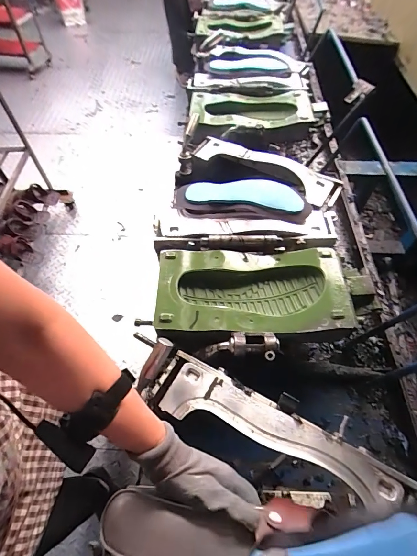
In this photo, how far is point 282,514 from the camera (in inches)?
14.04

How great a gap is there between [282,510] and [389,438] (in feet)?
1.08

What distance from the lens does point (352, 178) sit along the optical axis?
113.8cm

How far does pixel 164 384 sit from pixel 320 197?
0.56 m

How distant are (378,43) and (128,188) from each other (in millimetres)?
1505

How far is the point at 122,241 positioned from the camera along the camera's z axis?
67.07 inches

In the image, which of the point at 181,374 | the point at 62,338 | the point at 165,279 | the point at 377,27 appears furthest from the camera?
the point at 377,27

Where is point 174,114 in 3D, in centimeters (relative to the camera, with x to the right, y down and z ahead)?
(-23.9, -114.4, 219.2)

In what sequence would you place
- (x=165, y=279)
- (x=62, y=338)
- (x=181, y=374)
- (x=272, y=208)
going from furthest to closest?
(x=272, y=208) → (x=165, y=279) → (x=181, y=374) → (x=62, y=338)

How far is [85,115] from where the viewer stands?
7.629 feet

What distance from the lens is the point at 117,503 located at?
389 millimetres

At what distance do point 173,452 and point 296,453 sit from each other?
0.541 ft

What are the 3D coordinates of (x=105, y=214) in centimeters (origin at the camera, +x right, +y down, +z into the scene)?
(-58.9, -36.7, 180.3)

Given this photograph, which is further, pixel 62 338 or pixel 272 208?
pixel 272 208

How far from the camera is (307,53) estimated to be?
4.326 feet

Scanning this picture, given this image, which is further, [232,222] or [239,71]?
[239,71]

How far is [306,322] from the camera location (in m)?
0.53

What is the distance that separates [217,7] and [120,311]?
1.35 m

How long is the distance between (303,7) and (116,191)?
1346mm

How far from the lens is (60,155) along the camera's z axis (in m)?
2.15

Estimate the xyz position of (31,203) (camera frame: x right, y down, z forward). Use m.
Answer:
(-0.907, -0.381, 1.606)

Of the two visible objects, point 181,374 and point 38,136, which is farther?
point 38,136

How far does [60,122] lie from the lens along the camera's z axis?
2286 mm
